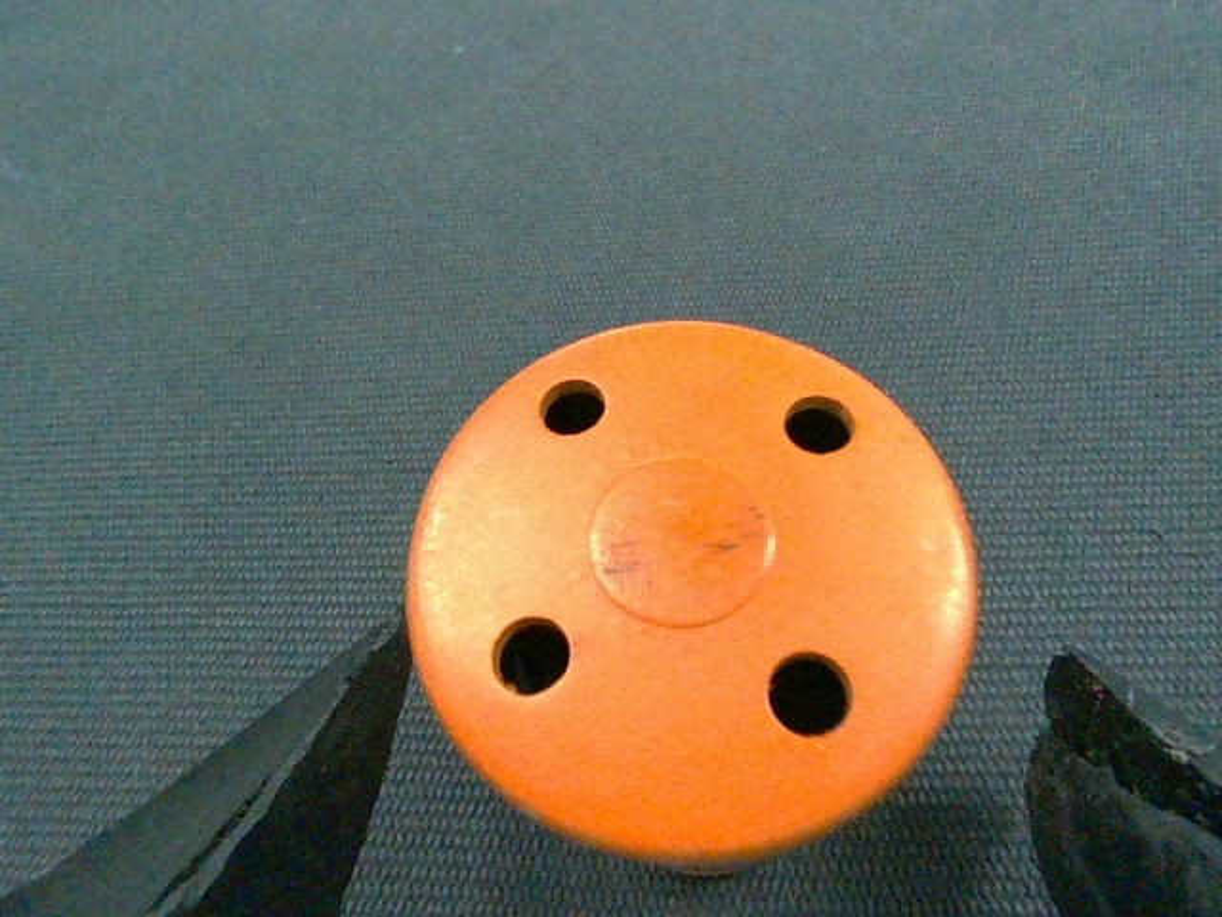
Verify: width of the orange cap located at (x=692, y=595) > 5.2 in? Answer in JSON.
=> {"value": false}
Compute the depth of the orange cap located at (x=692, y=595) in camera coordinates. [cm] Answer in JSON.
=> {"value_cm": 6.8}
